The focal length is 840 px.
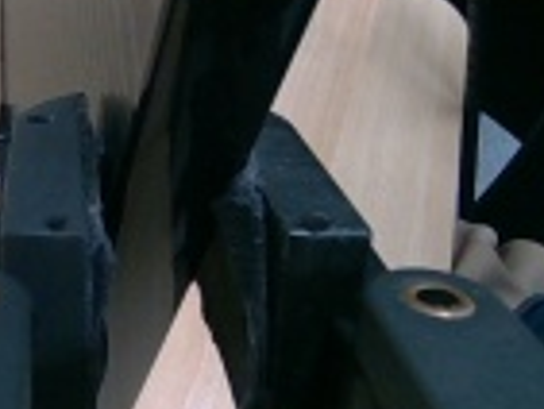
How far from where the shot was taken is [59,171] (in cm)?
9.2

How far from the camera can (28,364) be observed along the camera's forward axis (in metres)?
0.066

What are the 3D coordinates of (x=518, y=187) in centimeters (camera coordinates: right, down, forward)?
(17.2, -1.4, 67.0)

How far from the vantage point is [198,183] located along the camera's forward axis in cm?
8.6

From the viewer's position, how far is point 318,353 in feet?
0.282

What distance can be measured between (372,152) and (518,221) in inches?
9.18

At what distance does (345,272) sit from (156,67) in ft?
0.086

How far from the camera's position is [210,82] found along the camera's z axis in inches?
3.13

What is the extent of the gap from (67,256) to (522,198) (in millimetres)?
628

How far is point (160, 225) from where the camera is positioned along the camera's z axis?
0.090m

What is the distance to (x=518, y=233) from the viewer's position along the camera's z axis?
2.293 ft

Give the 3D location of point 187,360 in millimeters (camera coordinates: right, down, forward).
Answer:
(-35, 62, 340)

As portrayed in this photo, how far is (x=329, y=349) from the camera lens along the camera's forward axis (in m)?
0.086

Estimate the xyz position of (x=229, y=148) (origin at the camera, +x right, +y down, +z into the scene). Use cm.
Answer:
(-0.4, -0.6, 8.4)

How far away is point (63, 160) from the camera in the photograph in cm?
9.5
